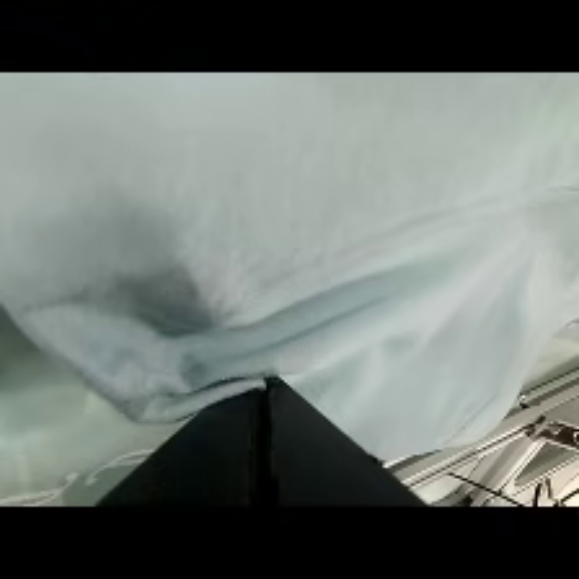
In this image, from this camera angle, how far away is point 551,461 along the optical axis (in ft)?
1.397

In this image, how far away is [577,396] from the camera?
0.319 m
